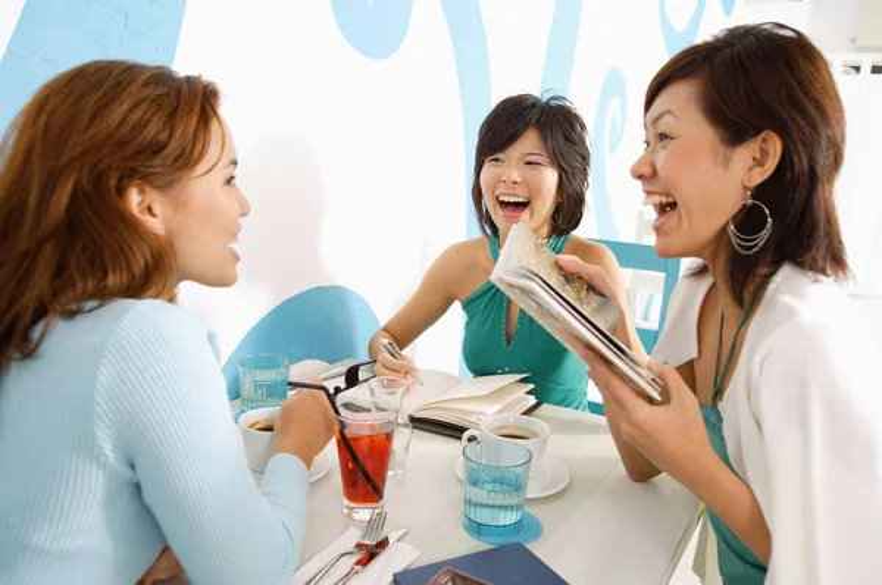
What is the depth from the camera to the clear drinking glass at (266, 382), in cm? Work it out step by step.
Opposite edges: (262, 353), (262, 408)
Actual size parallel to the image plane ≈ 9.7 cm
Size in the image = 408 - 353 = 55 px
Focal length ≈ 650 px
Distance = focal length * actual size / size in the image = 650 * 9.7 / 55 = 114.6 cm
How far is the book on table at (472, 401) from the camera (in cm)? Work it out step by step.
Opposite edges: (407, 400), (538, 405)
Actual size parallel to the image plane ≈ 23.7 cm
Size in the image = sqrt((538 - 407)^2 + (405 - 400)^2) = 131 px
Distance = focal length * actual size / size in the image = 650 * 23.7 / 131 = 117.6 cm
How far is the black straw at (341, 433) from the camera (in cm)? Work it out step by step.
Opposite edges: (290, 380), (382, 497)
Actual size parallel to the image plane ≈ 19.5 cm
Size in the image = sqrt((382 - 290)^2 + (497 - 380)^2) = 149 px
Distance = focal length * actual size / size in the image = 650 * 19.5 / 149 = 85.1 cm
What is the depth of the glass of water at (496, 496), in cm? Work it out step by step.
Opposite edges: (496, 439), (496, 538)
Actual size parallel to the image plane ≈ 12.6 cm
Size in the image = 538 - 439 = 99 px
Distance = focal length * actual size / size in the image = 650 * 12.6 / 99 = 82.7 cm
